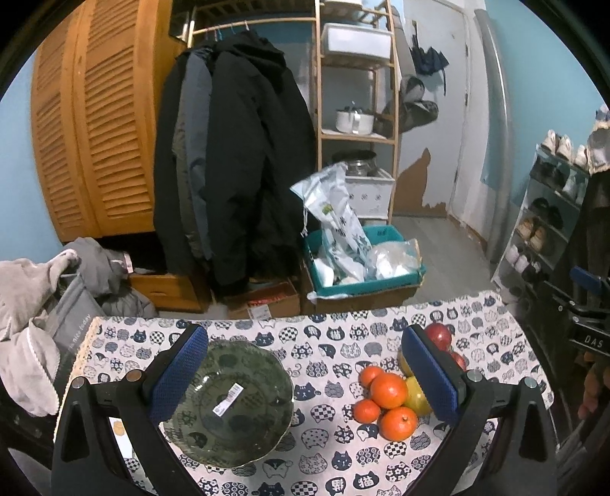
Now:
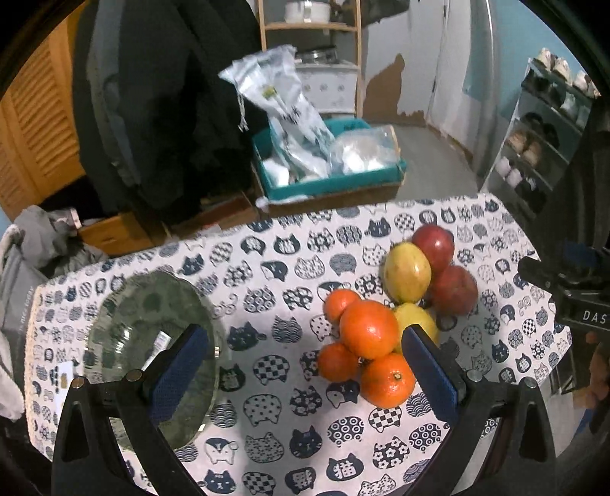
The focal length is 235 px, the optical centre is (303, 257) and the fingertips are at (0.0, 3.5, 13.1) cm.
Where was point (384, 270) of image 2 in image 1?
[401, 354]
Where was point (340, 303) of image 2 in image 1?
[370, 375]
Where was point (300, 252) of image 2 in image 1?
[345, 339]
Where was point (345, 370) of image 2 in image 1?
[371, 416]
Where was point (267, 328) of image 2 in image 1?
[321, 387]
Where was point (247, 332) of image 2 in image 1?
[307, 389]
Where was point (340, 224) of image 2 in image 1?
[373, 321]
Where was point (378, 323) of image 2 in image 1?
[394, 385]
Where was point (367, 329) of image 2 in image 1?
[387, 388]
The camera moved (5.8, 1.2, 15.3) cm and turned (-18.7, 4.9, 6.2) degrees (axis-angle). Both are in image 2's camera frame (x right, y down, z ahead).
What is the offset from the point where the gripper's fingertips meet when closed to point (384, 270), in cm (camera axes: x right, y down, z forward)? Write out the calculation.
Match in image 1: (401, 354)
Lens distortion: too large to triangulate
Depth: about 30.1 cm
Right of the camera: about 11.0 cm
Down from the camera: about 1.8 cm
From the fingertips = (right, down, depth) - fingertips = (11.0, 1.8, 30.1) - (0.0, 3.5, 13.1) = (11.0, -1.7, 17.0) cm
If I closed now, would that point be between the fingertips? no
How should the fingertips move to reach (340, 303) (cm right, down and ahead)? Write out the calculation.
Match in image 1: (370, 375)
Lens distortion: too large to triangulate
Depth: about 26.4 cm
Right of the camera: about 4.3 cm
Down from the camera: about 5.3 cm
From the fingertips = (right, down, depth) - fingertips = (4.3, 5.3, 26.4) - (0.0, 3.5, 13.1) = (4.3, 1.8, 13.3) cm
If I closed now, would that point be between the fingertips? no
